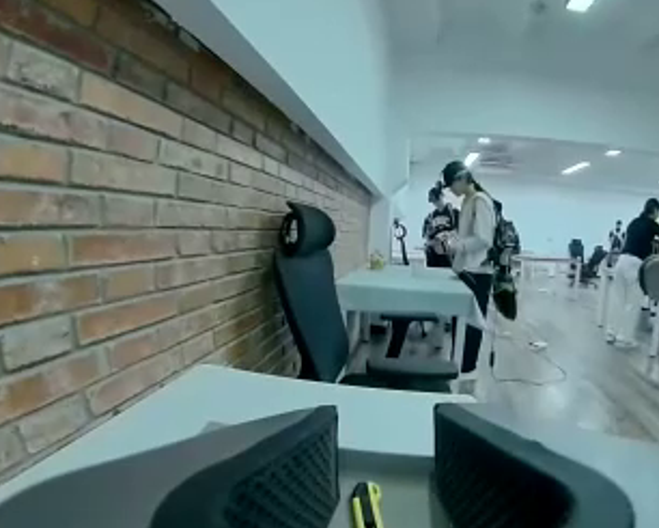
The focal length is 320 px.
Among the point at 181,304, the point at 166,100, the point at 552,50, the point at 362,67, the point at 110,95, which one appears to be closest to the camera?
the point at 110,95

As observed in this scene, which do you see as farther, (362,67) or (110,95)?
(362,67)

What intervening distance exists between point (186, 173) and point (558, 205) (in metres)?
5.186

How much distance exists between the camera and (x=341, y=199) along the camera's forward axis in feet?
6.211

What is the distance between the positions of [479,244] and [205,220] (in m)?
1.880

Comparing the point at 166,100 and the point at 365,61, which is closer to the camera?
the point at 166,100

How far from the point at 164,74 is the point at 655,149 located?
13.135ft

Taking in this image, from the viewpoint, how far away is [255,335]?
97.7 centimetres

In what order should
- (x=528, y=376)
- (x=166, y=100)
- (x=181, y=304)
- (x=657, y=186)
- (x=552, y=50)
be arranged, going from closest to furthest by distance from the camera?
(x=166, y=100)
(x=181, y=304)
(x=528, y=376)
(x=552, y=50)
(x=657, y=186)

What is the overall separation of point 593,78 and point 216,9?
140.59 inches

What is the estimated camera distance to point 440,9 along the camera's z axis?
219.6 centimetres

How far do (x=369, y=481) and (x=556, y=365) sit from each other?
2.653 metres

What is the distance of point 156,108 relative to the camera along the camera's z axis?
53.0cm

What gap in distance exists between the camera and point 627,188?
3.746m

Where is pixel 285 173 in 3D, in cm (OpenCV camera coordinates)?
(-15.6, -31.0, 110.8)

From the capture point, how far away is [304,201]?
130.4 cm

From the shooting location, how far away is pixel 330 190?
1.663m

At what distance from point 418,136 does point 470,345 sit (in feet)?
6.611

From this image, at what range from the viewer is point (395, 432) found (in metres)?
0.473

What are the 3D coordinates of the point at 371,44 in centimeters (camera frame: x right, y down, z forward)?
(21.7, -133.4, 173.1)

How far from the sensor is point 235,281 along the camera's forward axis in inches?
33.80

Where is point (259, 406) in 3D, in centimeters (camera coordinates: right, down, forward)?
(-12.7, 24.9, 55.5)

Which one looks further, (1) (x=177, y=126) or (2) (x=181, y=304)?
(2) (x=181, y=304)
